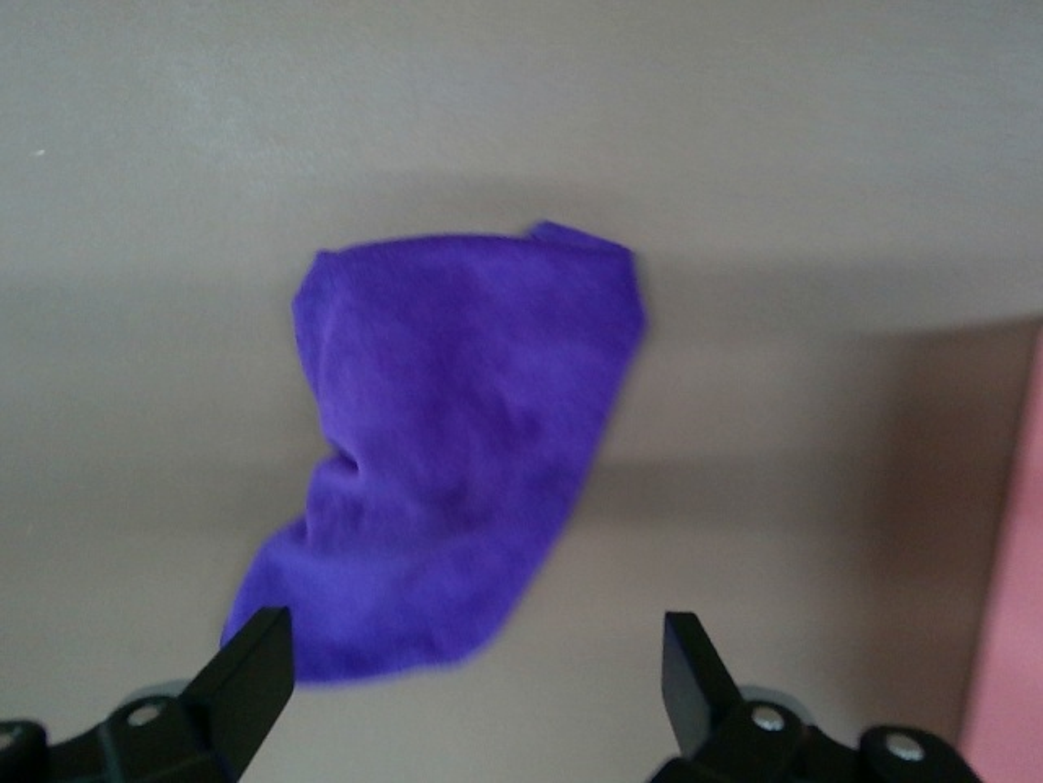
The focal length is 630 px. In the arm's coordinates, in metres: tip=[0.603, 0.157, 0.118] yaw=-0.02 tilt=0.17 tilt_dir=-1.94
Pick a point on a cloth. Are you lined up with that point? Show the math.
Cloth: pixel (465, 359)
Going straight down, the gripper lands at: (512, 467)
Gap right in the picture: about -0.017 m
Gap up in the picture: about 0.049 m
Picture right, in the arm's axes = (cos(yaw), sin(yaw)) = (cos(-0.02), sin(-0.02)) = (1.000, -0.020)
Picture up, in the arm's axes = (-sin(yaw), cos(yaw)) = (0.020, 1.000)
Move = gap right * picture right + gap up * picture up = -0.017 * (1.000, -0.020) + 0.049 * (0.020, 1.000) = (-0.016, 0.049) m
New position = tip + move = (0.603, 0.157) + (-0.016, 0.049) = (0.587, 0.206) m
Distance to move = sqrt((-0.016)^2 + 0.049^2) = 0.052 m
Lined up (within 0.02 m)? 0.052 >= 0.02, so no
